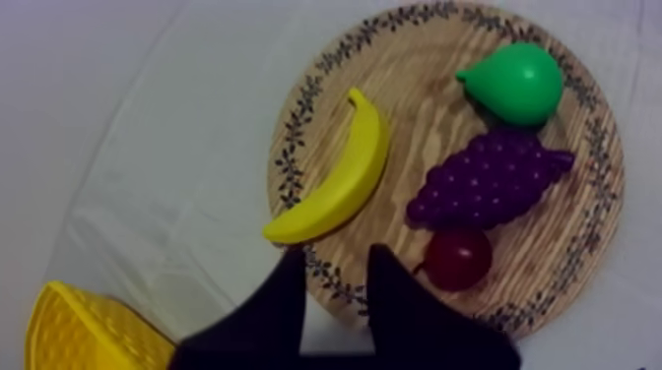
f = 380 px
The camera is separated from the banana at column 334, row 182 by 12.4 inches.
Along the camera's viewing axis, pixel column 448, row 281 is 11.0 inches out.
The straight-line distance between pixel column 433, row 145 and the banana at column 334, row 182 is 3.9 inches.
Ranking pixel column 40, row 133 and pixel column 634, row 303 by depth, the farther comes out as pixel column 40, row 133.
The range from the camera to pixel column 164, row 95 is 18.3 inches.
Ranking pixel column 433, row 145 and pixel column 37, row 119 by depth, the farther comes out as pixel column 37, row 119.
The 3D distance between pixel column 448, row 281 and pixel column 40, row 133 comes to 20.4 inches.
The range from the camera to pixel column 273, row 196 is 14.3 inches.
